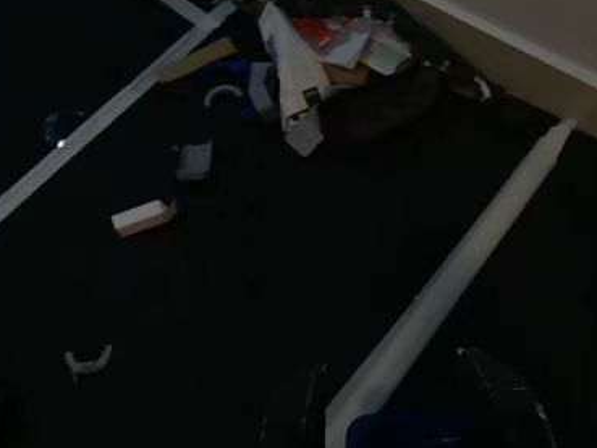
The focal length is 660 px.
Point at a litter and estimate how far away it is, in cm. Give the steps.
Pixel: (154, 212)
Opposite edges: (114, 227), (175, 206)
Size in the image = √((175 - 114)² + (227 - 206)²) = 65 px
Physical size ≈ 9.0 cm
Depth = focal length × physical size / size in the image = 660 × 9.0 / 65 = 91.4 cm
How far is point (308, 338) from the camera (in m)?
0.86
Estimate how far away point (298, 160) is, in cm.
97.3
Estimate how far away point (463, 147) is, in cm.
95.1
